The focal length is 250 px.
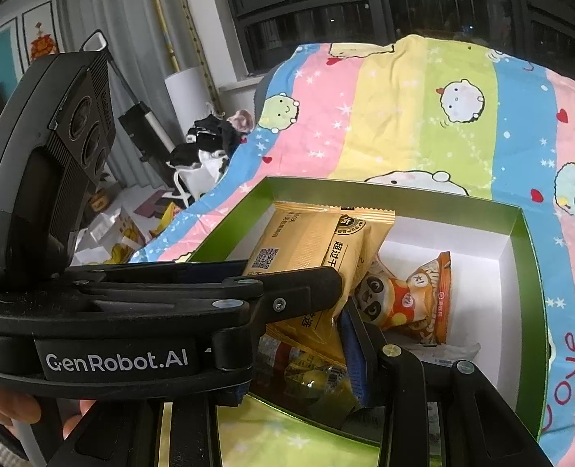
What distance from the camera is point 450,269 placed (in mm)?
161

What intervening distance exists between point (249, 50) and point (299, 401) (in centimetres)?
131.1

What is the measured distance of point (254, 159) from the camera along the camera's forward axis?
0.42 meters

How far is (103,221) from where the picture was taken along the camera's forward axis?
2.347 feet

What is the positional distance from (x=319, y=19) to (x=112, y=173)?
203.8 centimetres

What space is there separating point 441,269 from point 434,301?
0.03m

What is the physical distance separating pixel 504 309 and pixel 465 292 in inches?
1.70

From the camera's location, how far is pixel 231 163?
0.43 metres

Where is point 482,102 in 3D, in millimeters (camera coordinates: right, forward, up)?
(294, 262, 203)

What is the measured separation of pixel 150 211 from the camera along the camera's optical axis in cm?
133.0

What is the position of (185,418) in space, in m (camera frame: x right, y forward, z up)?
(-0.027, 0.048, -0.047)

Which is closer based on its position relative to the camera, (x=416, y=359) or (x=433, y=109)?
(x=416, y=359)

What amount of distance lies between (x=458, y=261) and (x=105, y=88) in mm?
300

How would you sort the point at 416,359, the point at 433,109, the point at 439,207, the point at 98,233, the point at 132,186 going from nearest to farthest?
1. the point at 416,359
2. the point at 439,207
3. the point at 433,109
4. the point at 98,233
5. the point at 132,186

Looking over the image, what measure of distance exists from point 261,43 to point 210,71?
0.923ft

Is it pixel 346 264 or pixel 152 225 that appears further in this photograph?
pixel 152 225

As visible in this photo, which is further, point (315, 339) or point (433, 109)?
point (433, 109)

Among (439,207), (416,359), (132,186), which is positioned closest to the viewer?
(416,359)

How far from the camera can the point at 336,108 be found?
39.1cm

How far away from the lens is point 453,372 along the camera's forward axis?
0.06 m

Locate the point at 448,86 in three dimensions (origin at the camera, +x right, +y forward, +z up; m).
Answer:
(0.246, 0.286, 0.232)

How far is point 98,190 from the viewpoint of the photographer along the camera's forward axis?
1.70 metres

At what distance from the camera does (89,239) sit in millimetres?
721
